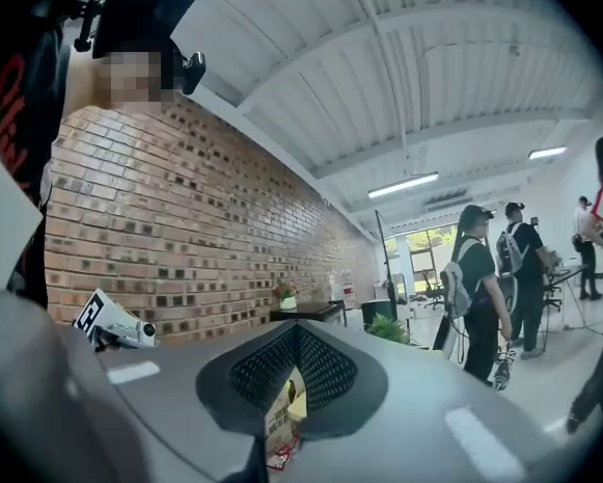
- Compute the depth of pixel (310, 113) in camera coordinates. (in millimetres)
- Roughly 1455 mm.
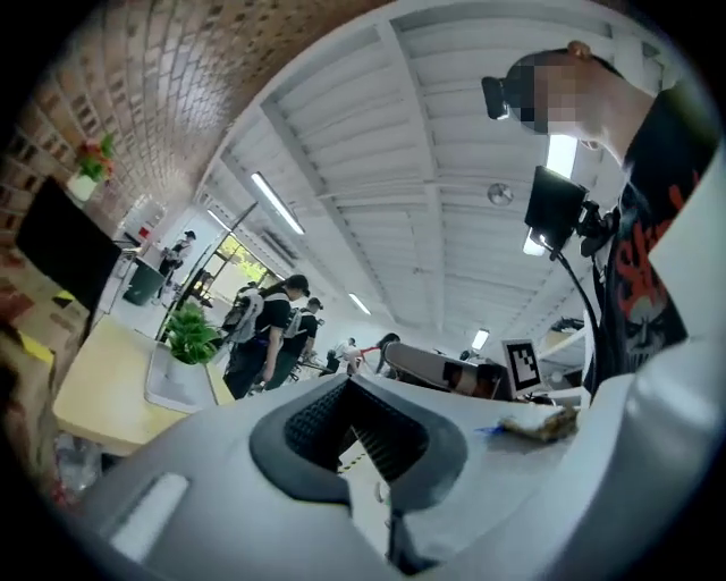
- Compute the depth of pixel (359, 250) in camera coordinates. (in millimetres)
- Roughly 3164 mm.
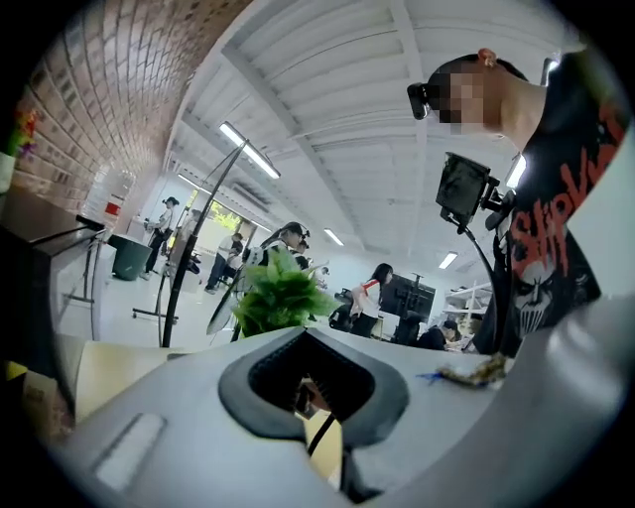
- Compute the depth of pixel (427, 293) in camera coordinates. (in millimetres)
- Roughly 2451 mm.
